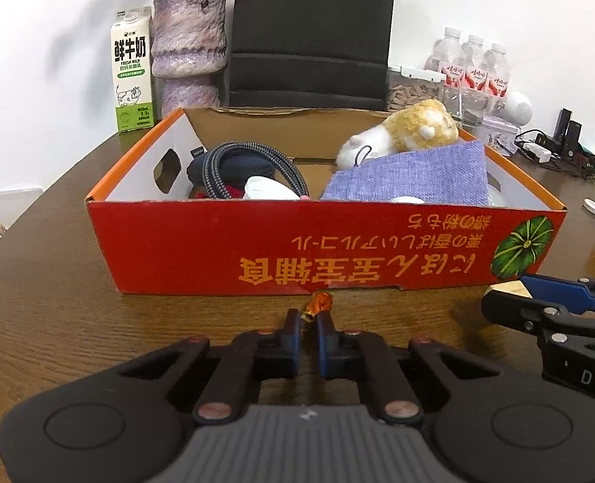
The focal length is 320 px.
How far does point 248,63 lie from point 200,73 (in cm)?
8.0

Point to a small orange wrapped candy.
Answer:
(318, 304)

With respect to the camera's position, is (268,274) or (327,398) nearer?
(327,398)

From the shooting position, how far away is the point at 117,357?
0.509 ft

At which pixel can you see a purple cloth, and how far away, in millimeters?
(411,177), 255 millimeters

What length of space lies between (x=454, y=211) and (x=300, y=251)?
0.091 meters

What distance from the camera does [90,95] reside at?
547 millimetres

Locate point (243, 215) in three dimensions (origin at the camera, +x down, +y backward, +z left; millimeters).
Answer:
(-13, -161, 28)

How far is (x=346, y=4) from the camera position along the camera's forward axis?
398mm

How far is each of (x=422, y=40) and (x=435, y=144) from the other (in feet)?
1.379

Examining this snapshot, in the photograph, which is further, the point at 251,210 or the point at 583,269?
the point at 583,269

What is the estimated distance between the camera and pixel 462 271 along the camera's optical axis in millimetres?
201

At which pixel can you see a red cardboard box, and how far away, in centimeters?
(184, 248), 17.1 centimeters

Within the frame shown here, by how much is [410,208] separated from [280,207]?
7.0 cm

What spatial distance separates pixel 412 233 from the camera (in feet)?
0.577

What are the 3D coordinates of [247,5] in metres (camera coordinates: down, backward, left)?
(-0.370, -0.398, 0.082)

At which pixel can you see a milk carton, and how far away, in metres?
[132,77], 0.458 metres

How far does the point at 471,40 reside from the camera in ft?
1.613

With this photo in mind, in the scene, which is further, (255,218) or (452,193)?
(452,193)

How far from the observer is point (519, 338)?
0.174 meters

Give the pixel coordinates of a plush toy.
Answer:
[415,130]

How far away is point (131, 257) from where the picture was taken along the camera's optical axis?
0.173m

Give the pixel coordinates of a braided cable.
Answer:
[252,146]
